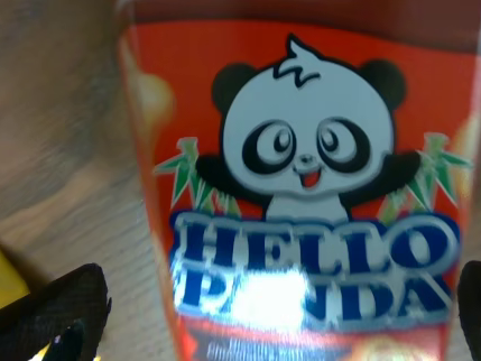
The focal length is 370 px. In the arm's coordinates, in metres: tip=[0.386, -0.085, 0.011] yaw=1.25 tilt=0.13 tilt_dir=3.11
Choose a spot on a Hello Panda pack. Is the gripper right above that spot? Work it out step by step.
Hello Panda pack: at (306, 62)
Where the gripper would land: (276, 291)
Error right in the picture: about 0.006 m
Error up in the picture: about 0.059 m
Picture right, in the arm's axes = (cos(yaw), sin(yaw)) = (cos(1.25), sin(1.25)) = (0.315, 0.949)
Picture up, in the arm's axes = (-sin(yaw), cos(yaw)) = (-0.949, 0.315)
Move = error right * picture right + error up * picture up = 0.006 * (0.315, 0.949) + 0.059 * (-0.949, 0.315) = (-0.054, 0.024) m
Goal = tip + move = (0.386, -0.085) + (-0.054, 0.024) = (0.332, -0.061) m
Distance to move = sqrt((-0.054)^2 + 0.024^2) = 0.059 m
Lined up (within 0.02 m)? 0.059 >= 0.02, so no
